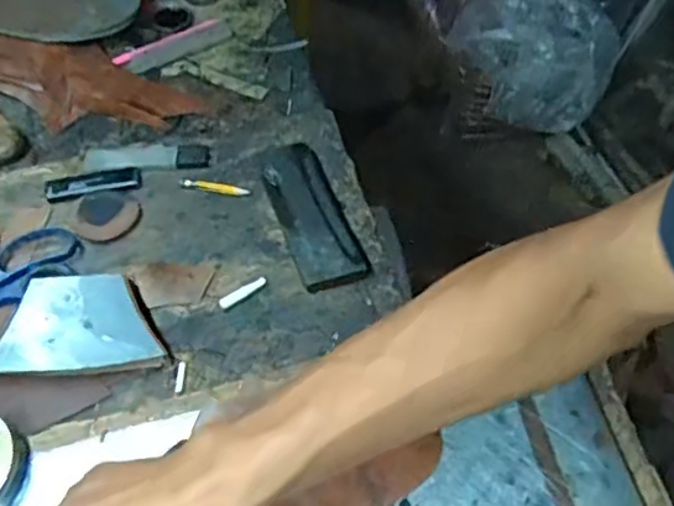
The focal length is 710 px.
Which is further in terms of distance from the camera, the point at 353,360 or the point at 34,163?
the point at 34,163

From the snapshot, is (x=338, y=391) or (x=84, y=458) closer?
(x=338, y=391)

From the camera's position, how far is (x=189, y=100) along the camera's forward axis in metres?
0.711

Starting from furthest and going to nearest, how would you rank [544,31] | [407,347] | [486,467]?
[544,31] → [486,467] → [407,347]

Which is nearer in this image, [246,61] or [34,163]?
[34,163]

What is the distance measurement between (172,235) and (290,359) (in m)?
0.158

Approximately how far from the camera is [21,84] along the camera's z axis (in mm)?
704

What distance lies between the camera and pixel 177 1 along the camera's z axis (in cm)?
79.4

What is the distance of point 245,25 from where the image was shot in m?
0.775

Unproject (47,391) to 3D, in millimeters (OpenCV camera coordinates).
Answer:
(-216, 104, 529)

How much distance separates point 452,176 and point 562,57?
1.262 feet

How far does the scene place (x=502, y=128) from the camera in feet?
5.480

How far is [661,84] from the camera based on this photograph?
166.7cm

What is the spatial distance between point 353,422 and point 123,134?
446 millimetres

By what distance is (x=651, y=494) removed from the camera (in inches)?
18.09

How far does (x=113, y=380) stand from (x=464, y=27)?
1.327 metres

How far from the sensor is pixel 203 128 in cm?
69.0

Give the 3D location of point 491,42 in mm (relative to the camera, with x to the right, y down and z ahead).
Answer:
(348, -474, 1588)

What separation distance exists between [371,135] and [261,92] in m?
1.049

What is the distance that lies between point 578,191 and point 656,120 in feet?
0.782

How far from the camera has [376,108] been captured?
5.653 ft

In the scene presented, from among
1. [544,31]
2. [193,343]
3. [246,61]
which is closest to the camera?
[193,343]

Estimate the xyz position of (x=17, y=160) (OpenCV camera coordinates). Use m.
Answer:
(-0.300, -0.087, 0.662)
